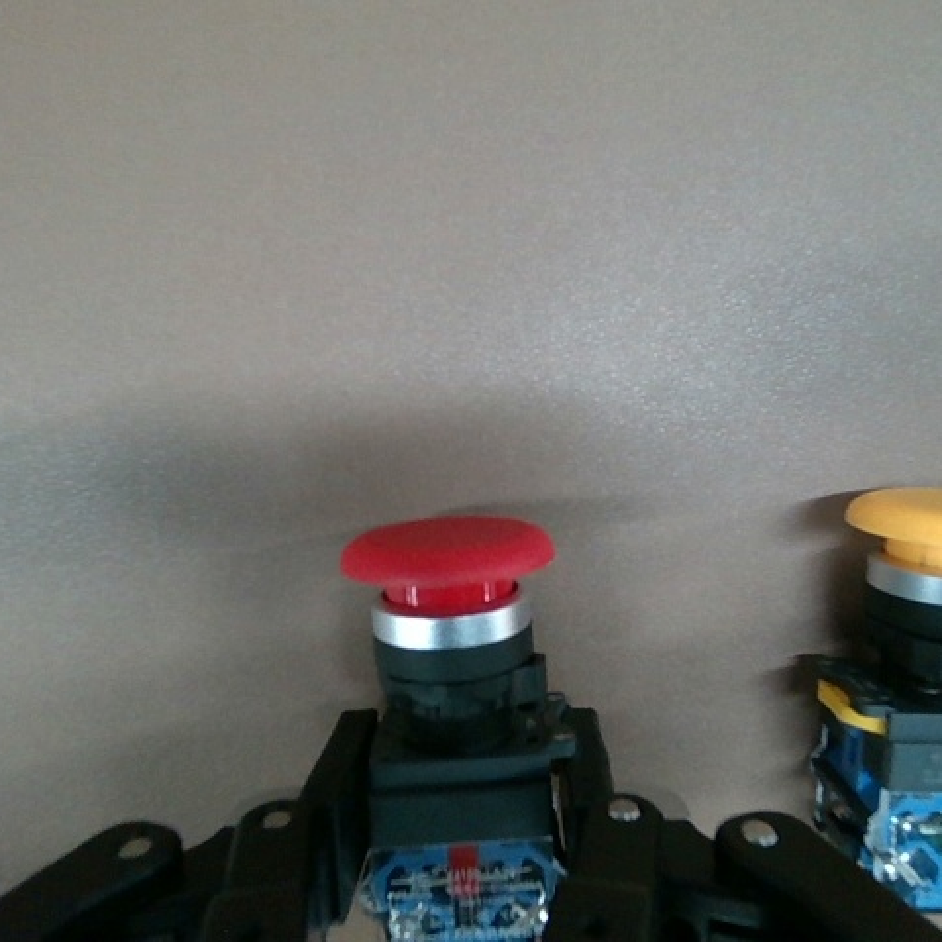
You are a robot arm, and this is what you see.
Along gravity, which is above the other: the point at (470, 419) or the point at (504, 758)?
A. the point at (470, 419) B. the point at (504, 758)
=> B.
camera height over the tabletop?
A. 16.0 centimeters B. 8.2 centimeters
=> A.
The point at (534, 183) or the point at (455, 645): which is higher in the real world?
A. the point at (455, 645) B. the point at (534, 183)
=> A.
